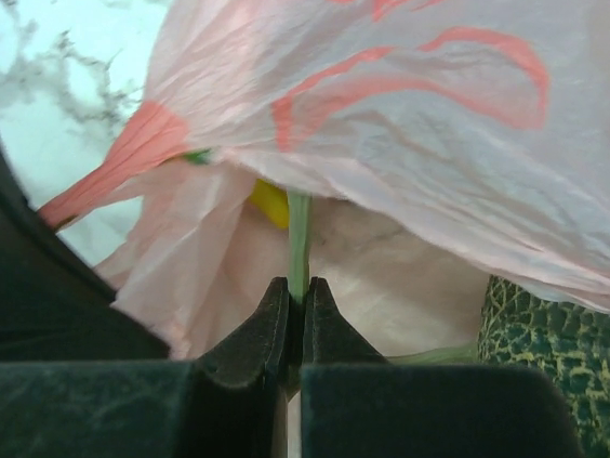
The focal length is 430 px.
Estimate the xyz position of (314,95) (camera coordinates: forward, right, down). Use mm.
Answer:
(148, 3, -46)

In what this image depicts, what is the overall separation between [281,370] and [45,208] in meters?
0.13

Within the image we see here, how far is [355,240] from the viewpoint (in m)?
0.22

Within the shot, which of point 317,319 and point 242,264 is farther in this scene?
point 242,264

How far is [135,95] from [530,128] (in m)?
0.25

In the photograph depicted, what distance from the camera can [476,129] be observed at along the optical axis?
0.13 metres

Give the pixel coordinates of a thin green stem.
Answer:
[299, 237]

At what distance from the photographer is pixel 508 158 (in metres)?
0.12

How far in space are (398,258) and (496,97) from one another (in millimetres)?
102

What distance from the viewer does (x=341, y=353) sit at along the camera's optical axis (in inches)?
3.26

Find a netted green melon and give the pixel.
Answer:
[545, 351]

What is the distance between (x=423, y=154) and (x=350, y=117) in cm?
2.8

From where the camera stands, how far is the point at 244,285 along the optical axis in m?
0.24

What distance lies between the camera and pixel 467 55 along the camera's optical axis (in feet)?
0.44

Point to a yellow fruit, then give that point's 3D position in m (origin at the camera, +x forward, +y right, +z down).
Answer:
(266, 201), at (0.230, -0.020, -0.014)

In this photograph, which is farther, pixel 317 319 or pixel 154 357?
pixel 154 357

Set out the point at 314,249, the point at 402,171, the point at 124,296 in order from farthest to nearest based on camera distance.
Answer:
the point at 314,249, the point at 124,296, the point at 402,171

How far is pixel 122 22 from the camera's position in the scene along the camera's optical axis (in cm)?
30.1

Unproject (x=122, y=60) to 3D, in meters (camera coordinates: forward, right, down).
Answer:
(0.294, -0.125, -0.115)

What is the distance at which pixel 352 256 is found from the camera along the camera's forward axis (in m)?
0.22
